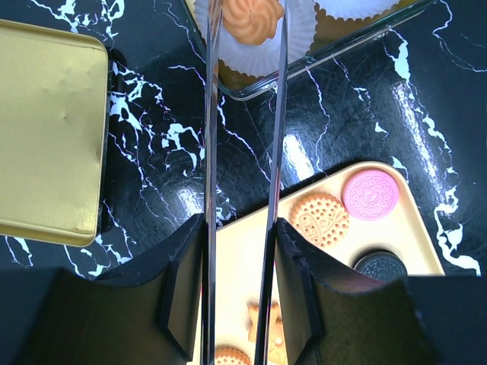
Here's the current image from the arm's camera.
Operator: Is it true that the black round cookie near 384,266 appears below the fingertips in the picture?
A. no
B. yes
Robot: B
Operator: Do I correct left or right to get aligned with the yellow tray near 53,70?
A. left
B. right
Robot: A
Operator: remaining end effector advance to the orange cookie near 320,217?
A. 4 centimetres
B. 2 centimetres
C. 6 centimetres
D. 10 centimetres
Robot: C
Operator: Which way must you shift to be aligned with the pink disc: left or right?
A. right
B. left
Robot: A
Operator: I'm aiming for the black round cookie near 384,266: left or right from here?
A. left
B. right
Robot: B
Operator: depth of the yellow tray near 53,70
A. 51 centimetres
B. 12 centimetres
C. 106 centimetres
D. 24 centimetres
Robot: D
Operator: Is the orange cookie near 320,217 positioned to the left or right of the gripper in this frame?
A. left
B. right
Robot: B
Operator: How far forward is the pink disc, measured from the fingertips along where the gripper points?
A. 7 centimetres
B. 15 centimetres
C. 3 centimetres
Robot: A
